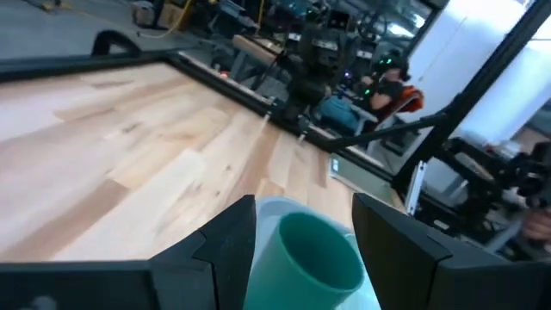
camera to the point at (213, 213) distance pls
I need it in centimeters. Measured from the camera, the point at (213, 213) is 35.9 centimetres away.
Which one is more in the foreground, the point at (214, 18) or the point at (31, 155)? Looking at the point at (214, 18) and the point at (31, 155), what sits nearer the lens is the point at (31, 155).
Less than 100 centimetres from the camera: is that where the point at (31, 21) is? no
